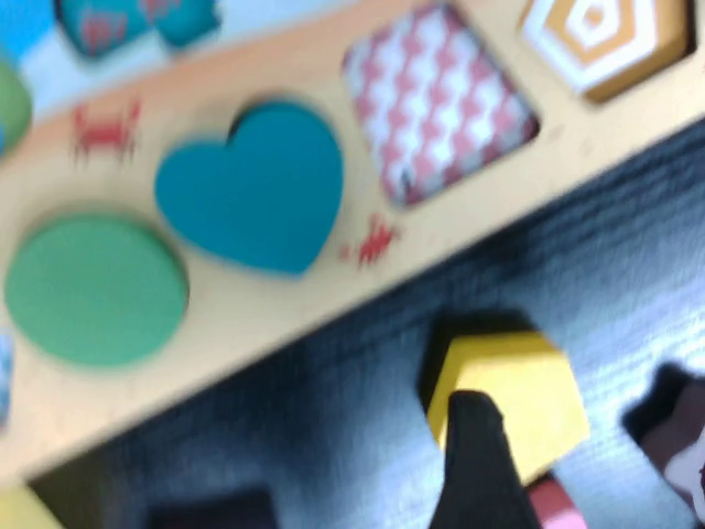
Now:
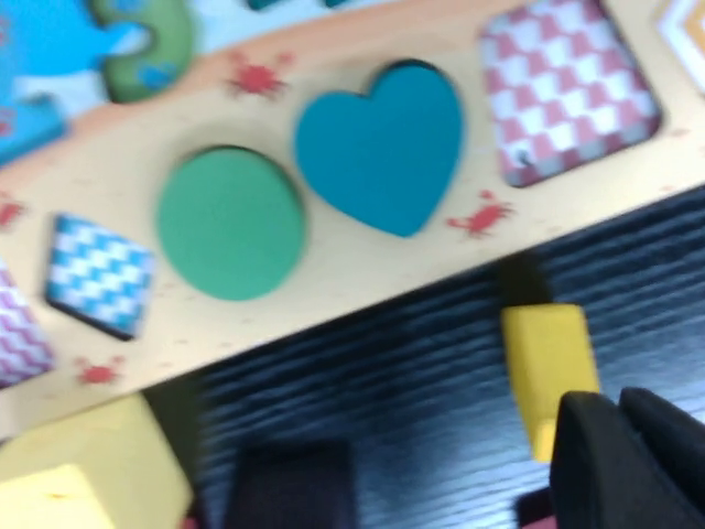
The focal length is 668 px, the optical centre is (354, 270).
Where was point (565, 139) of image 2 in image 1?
[444, 153]
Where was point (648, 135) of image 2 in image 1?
[525, 138]
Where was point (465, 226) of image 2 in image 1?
[356, 256]
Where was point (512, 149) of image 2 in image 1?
[394, 171]
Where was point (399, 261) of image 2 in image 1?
[293, 302]
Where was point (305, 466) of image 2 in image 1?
[224, 521]
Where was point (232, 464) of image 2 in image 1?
out of view
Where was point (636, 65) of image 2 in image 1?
[503, 72]
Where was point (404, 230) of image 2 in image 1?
[294, 273]
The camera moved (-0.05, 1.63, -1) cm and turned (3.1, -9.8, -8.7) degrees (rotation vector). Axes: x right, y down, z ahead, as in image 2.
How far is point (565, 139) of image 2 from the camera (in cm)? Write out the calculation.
Same point in image 1: (444, 153)
Lens distortion: small
Without the rotation = (444, 153) rotated by (-3.1, 9.8, 8.7) degrees = (577, 210)
Shift in y = 210 - 139 = 71 px
Pixels from centre = 210 - 270 = -60 px
Depth = (focal length * move down - pixels from centre * move ahead) / shift = (668 * 1.63 - (-60) * (-1)) / 71 = (1088.84 - 60) / 71 = 1028.84 / 71 = 14.5 cm
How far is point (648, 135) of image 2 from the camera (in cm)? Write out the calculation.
Same point in image 1: (525, 138)
Lens distortion: small
Without the rotation = (525, 138) rotated by (-3.1, 9.8, 8.7) degrees = (668, 206)
Shift in y = 206 - 135 = 71 px
Pixels from centre = 206 - 270 = -64 px
Depth = (focal length * move down - pixels from centre * move ahead) / shift = (668 * 1.63 - (-64) * (-1)) / 71 = (1088.84 - 64) / 71 = 1024.84 / 71 = 14.4 cm
